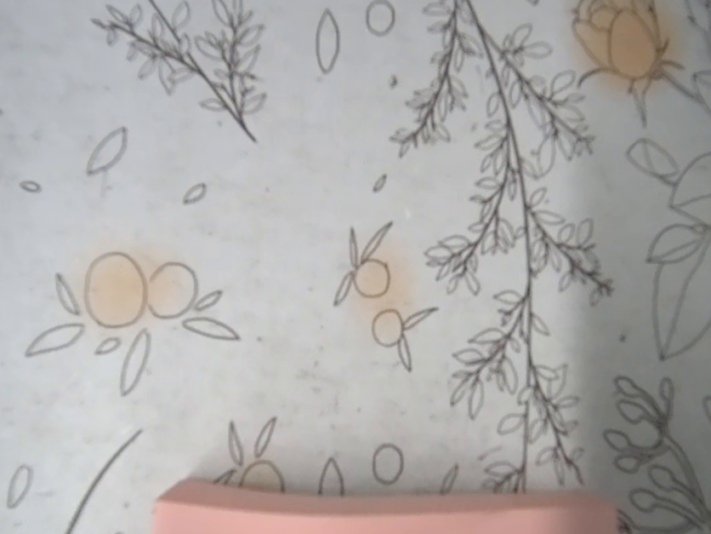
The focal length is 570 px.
[request] how far away is the point at (592, 142) from the camera in this shot
[cm]
[reply] It's roughly 11.2 centimetres from the lens.
[request] Say the depth of the point at (697, 388). [cm]
[reply] Roughly 10.3 centimetres from the viewpoint.
[request] Estimate depth: the point at (638, 407). [cm]
[reply] Roughly 10.3 centimetres.
